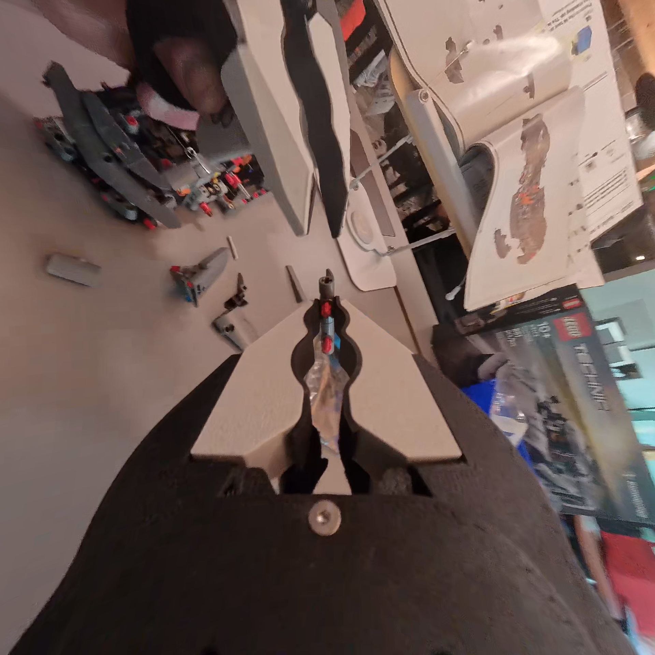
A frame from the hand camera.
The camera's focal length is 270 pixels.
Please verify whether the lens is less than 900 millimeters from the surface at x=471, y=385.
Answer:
Yep
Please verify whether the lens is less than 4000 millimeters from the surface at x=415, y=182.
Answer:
Yep
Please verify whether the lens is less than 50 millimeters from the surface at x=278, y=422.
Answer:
Nope
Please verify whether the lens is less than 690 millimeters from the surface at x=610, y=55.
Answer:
Yep
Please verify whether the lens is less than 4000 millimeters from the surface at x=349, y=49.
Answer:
Yep
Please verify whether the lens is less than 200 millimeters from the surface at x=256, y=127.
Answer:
Yep
